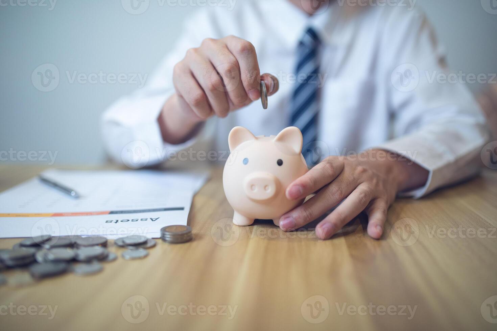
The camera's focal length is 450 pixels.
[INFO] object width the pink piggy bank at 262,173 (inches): 4.5
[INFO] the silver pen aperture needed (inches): 0.4
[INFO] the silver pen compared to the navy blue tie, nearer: silver pen
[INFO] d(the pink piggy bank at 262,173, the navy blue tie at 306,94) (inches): 19.5
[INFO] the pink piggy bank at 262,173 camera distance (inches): 23.0
